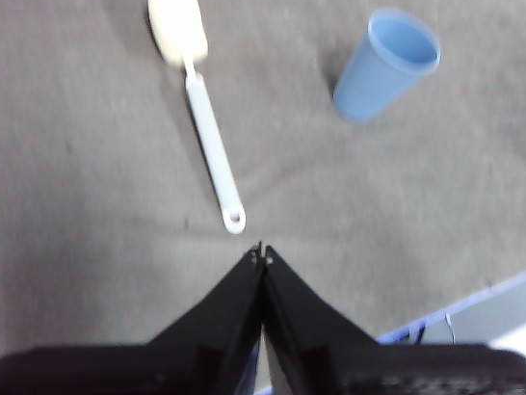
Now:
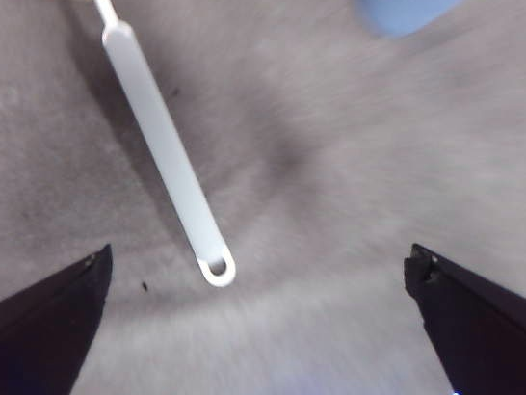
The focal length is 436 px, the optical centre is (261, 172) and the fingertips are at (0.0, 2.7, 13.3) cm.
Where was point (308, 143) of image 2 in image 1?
[296, 164]
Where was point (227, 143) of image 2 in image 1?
[247, 154]
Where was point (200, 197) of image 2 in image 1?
[230, 177]
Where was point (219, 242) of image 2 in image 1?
[237, 203]
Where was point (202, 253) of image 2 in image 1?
[227, 206]
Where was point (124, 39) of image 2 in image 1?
[199, 87]
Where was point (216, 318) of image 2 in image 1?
[230, 248]
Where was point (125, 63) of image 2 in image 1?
[198, 98]
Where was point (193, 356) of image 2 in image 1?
[213, 268]
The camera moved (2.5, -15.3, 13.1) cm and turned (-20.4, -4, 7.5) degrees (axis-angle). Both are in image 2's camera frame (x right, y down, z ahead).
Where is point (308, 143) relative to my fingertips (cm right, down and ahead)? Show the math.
Match in image 1: (296, 164)
Lens distortion: small
Corrected for the turn = (296, 164) rotated by (20.4, 4, -7.5) degrees = (319, -7)
Shift in y = -7 − 143 = -150 px
Pixels from centre = -7 − 172 = -179 px
Depth = (focal length × move down − pixels from centre × move ahead) ÷ shift = (436 × (-15.3) − (-179) × 13.1) ÷ (-150) = (-6670.8 − (-2344.9)) ÷ (-150) = -4325.9 ÷ (-150) = 28.8 cm
Right of the camera = (x − centre x) × depth ÷ focal length = (308 − 261) × 28.8 ÷ 436 = 3.1 cm
Down from the camera = (y − centre y) × depth ÷ focal length = (143 − 172) × 28.8 ÷ 436 = -1.9 cm
From the fingertips = (right, down, depth) − fingertips = (3.1, -1.9, 28.8) − (0.0, 2.7, 13.3) = (3.1, -4.6, 15.5) cm
Is that point where the fingertips would close? no
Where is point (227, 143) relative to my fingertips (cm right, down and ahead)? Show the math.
Match in image 1: (247, 154)
Lens distortion: small
Corrected for the turn = (247, 154) rotated by (20.4, 4, -7.5) degrees = (265, -10)
Shift in y = -10 − 143 = -153 px
Pixels from centre = -10 − 172 = -182 px
Depth = (focal length × move down − pixels from centre × move ahead) ÷ shift = (436 × (-15.3) − (-182) × 13.1) ÷ (-153) = (-6670.8 − (-2384.2)) ÷ (-153) = -4286.6 ÷ (-153) = 28.0 cm
Right of the camera = (x − centre x) × depth ÷ focal length = (227 − 261) × 28.0 ÷ 436 = -2.2 cm
Down from the camera = (y − centre y) × depth ÷ focal length = (143 − 172) × 28.0 ÷ 436 = -1.9 cm
From the fingertips = (right, down, depth) − fingertips = (-2.2, -1.9, 28.0) − (0.0, 2.7, 13.3) = (-2.2, -4.6, 14.7) cm
Is that point where the fingertips would close? no
